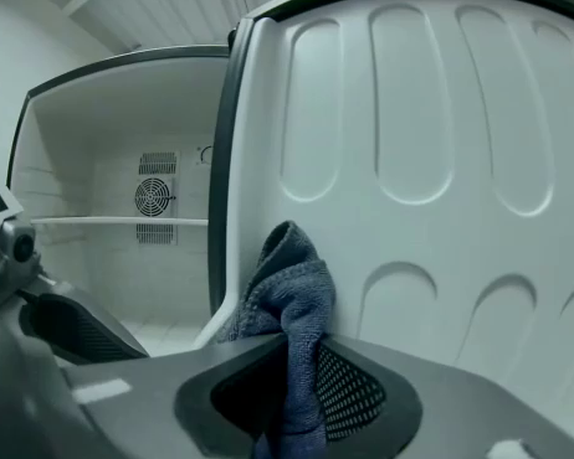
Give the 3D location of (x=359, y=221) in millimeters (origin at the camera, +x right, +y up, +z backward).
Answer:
(39, 5, -97)

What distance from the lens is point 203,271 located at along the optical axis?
1.272ft

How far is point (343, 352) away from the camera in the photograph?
0.073 m

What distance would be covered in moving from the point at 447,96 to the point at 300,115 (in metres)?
0.090

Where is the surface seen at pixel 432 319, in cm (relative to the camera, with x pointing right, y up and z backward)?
(7.6, -4.7, -7.5)

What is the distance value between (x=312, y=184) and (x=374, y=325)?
9.2cm

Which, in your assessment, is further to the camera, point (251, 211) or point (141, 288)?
point (141, 288)

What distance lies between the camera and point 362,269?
9.6cm

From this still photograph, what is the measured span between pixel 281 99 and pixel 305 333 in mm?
152

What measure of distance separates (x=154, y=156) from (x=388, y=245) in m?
0.466

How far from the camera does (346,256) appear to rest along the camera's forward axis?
10.1 cm

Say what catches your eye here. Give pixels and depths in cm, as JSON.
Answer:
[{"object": "round fan grille", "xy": [153, 195], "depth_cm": 35.3}]

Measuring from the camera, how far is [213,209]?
0.136 meters

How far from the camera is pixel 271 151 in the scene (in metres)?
0.124

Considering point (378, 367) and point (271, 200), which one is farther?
point (271, 200)

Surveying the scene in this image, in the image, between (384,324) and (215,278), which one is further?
(215,278)

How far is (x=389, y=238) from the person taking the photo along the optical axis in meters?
0.088

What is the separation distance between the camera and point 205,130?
358mm
